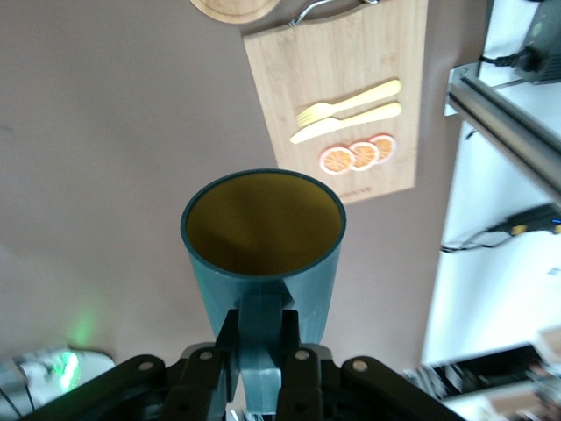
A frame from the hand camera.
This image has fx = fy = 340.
how about the spot at (x=33, y=357), is it farther than 51 centimetres from the camera
True or false?
Answer: true
How far is it from the spot at (x=197, y=138) over to the spot at (x=396, y=284)? Answer in centimetres.
Answer: 64.4
does the camera sit more than 130 centimetres from the spot at (x=197, y=138)
True or false?
Answer: false
What distance is the spot at (x=112, y=388) from the camera at? Answer in centimetres.
Answer: 9.8
How far back from the spot at (x=326, y=174) is the spot at (x=396, y=284) along the optical axis? Answer in centimetres.
Answer: 30.8
